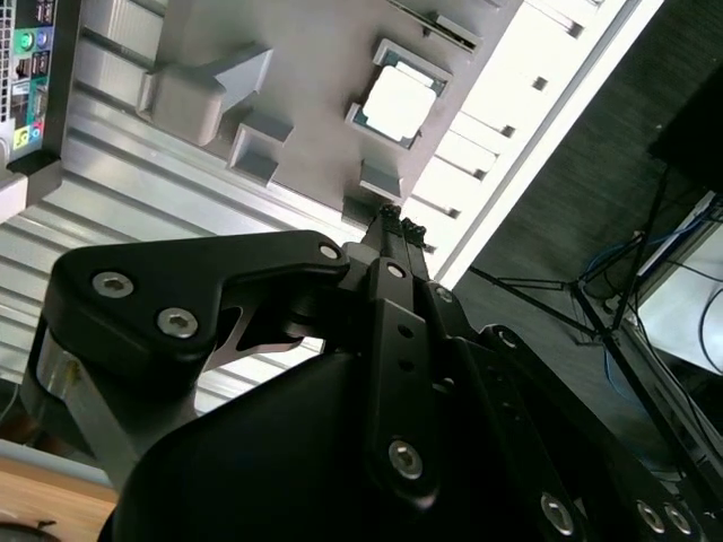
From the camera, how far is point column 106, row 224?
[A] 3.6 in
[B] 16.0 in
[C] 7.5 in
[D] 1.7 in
[B]
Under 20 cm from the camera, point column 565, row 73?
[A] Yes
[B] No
[B]
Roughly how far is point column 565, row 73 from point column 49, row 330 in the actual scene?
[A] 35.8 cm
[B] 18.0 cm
[A]
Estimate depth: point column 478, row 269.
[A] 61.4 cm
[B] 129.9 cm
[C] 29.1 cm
[B]
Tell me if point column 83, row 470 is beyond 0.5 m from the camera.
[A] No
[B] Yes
[B]
